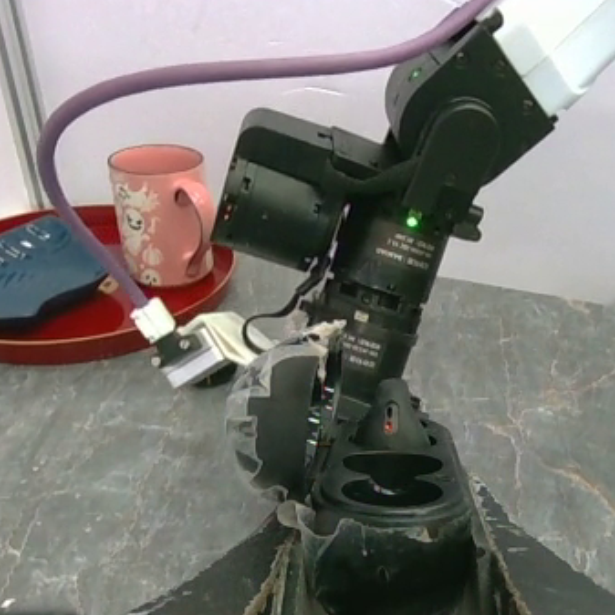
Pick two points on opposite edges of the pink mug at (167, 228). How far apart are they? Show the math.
Physical span ≈ 13.6 cm
Opposite edges: (153, 144), (177, 284)
Apparent span = sqrt((177 - 153)^2 + (284 - 144)^2) = 142 px
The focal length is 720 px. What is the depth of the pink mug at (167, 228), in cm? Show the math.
Depth = focal length * physical span / apparent span = 720 * 13.6 / 142 = 69.0 cm
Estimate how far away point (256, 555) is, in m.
0.101
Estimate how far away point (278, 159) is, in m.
0.334
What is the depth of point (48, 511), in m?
0.464
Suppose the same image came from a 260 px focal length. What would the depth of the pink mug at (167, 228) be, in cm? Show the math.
Depth = focal length * physical span / apparent span = 260 * 13.6 / 142 = 24.9 cm
